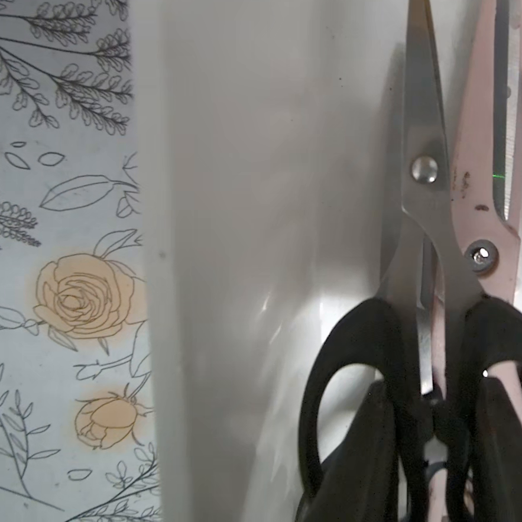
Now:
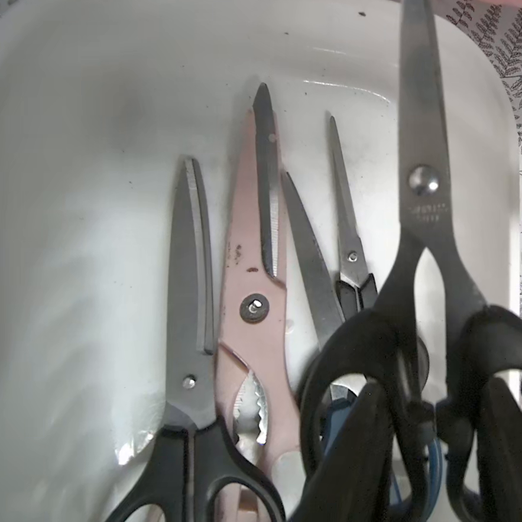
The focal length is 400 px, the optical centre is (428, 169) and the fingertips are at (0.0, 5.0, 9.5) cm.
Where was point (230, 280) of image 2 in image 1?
[455, 217]
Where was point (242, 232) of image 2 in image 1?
[471, 156]
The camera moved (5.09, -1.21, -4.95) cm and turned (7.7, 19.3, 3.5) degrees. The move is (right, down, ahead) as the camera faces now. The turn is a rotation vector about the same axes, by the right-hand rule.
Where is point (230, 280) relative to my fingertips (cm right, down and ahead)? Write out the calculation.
Same point in image 1: (455, 217)
Lens distortion: small
Without the rotation = (455, 217) rotated by (-7.7, -19.3, -3.5) degrees = (321, 278)
Parallax in x = 321 - 230 = 91 px
Pixels from centre = 321 - 428 = -107 px
Depth = (focal length × move right - pixels from centre × move ahead) / parallax = (400 × 5.09 - (-107) × (-4.95)) / 91 = (2036 - 529.65) / 91 = 1506.35 / 91 = 16.6 cm
Right of the camera ≈ -8.2 cm
Down from the camera ≈ 4.3 cm
Offset = (right, down, depth) - fingertips = (-8.2, 4.3, 16.6) - (0.0, 5.0, 9.5) = (-8.2, -0.7, 7.1) cm
Between the fingers? no
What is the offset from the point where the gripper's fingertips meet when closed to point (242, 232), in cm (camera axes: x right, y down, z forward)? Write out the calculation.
Same point in image 1: (471, 156)
Lens distortion: small
Without the rotation = (471, 156) rotated by (-7.7, -19.3, -3.5) degrees = (335, 212)
Parallax in x = 335 - 242 = 93 px
Pixels from centre = 335 - 428 = -93 px
Depth = (focal length × move right - pixels from centre × move ahead) / parallax = (400 × 5.09 - (-93) × (-4.95)) / 93 = (2036 - 460.35) / 93 = 1575.65 / 93 = 16.9 cm
Right of the camera ≈ -7.9 cm
Down from the camera ≈ 2.5 cm
Offset = (right, down, depth) - fingertips = (-7.9, 2.5, 16.9) - (0.0, 5.0, 9.5) = (-7.9, -2.5, 7.4) cm
Between the fingers? no
